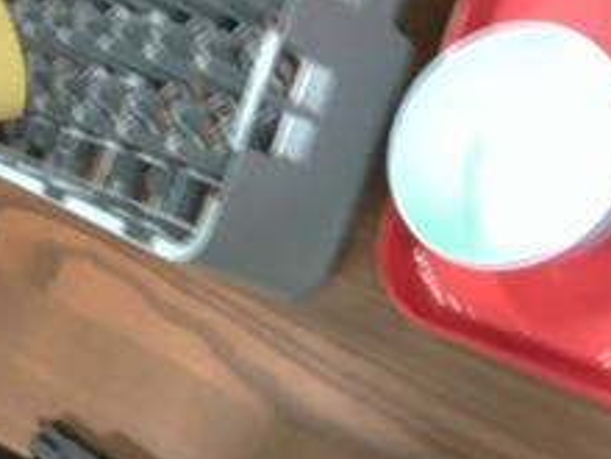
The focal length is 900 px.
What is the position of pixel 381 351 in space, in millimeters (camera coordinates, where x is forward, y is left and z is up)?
(519, -40, -68)

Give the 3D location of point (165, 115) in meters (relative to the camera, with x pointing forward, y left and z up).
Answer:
(0.663, 0.105, 0.085)

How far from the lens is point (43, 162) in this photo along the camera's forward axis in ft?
2.410

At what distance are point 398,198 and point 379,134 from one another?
0.088 meters

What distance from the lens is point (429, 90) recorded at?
0.480 metres

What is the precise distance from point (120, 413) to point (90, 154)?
0.215 meters

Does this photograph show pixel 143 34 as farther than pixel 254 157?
Yes

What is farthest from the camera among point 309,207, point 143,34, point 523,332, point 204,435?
point 143,34

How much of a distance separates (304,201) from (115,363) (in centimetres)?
22.1

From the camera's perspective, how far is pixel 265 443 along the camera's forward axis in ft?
1.818

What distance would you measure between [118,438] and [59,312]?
0.125 meters

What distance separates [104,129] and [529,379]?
37.7cm

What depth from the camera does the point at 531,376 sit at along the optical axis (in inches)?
18.35

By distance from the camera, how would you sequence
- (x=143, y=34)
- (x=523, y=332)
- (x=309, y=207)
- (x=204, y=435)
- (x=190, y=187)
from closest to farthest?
(x=523, y=332), (x=309, y=207), (x=204, y=435), (x=190, y=187), (x=143, y=34)

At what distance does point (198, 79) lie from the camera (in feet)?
2.120

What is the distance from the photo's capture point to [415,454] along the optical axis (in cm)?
49.5

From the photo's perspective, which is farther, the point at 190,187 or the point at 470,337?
the point at 190,187

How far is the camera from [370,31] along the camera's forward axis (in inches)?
20.67

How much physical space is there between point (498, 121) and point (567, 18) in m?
0.063

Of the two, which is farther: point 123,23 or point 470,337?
point 123,23

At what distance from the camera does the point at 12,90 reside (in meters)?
0.388

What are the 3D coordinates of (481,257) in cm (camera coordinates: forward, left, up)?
(46.1, -8.2, -1.3)

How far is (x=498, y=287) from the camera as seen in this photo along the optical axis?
0.483 m
